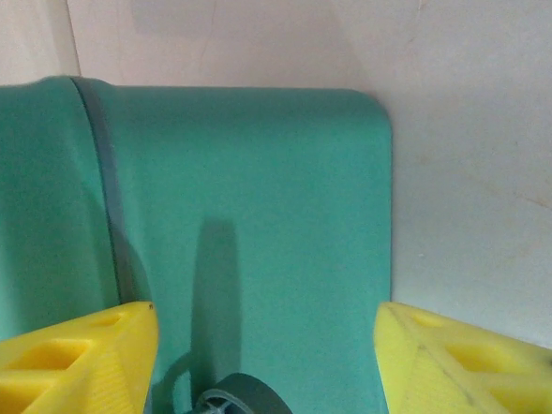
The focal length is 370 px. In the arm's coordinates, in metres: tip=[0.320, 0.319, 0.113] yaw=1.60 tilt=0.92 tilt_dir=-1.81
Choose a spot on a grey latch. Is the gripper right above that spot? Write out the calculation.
Grey latch: at (236, 400)
Going straight down, the gripper lands at: (452, 233)
Offset right in the picture ≈ 0.000 m
Offset up in the picture ≈ -0.019 m
Picture right, in the arm's axes = (cos(yaw), sin(yaw)) = (cos(1.60), sin(1.60)) = (-0.029, 1.000)
Picture up, in the arm's axes = (-sin(yaw), cos(yaw)) = (-1.000, -0.029)
Move = offset right × picture right + offset up × picture up = 0.000 × (-0.029, 1.000) + (-0.019) × (-1.000, -0.029) = (0.019, 0.001) m
New position = tip + move = (0.320, 0.319) + (0.019, 0.001) = (0.339, 0.320) m
Distance to move = √(0.019² + 0.001²) = 0.019 m
Lined up (within 0.02 m)? 0.019 < 0.02, so yes
